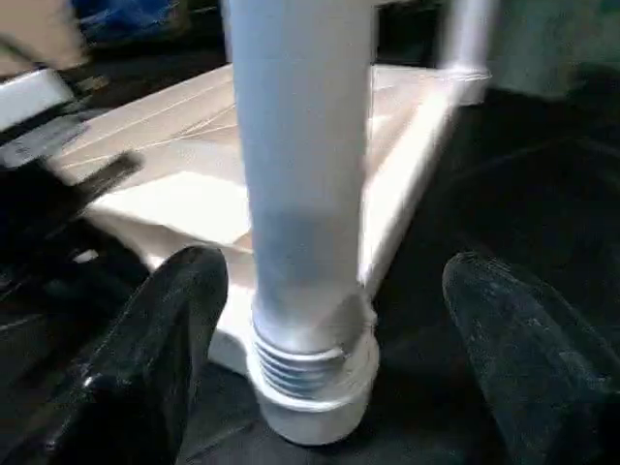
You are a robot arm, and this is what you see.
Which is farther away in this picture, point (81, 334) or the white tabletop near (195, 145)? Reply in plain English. The white tabletop near (195, 145) is further away.
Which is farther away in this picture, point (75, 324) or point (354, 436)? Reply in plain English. Point (75, 324) is further away.
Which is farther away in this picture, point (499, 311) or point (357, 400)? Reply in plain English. Point (357, 400) is further away.
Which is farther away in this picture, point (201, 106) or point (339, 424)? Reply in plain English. Point (201, 106) is further away.
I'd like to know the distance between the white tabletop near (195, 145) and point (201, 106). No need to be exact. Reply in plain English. That's roughly 10 centimeters.
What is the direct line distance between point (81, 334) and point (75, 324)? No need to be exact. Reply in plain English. It's about 1 centimeter.
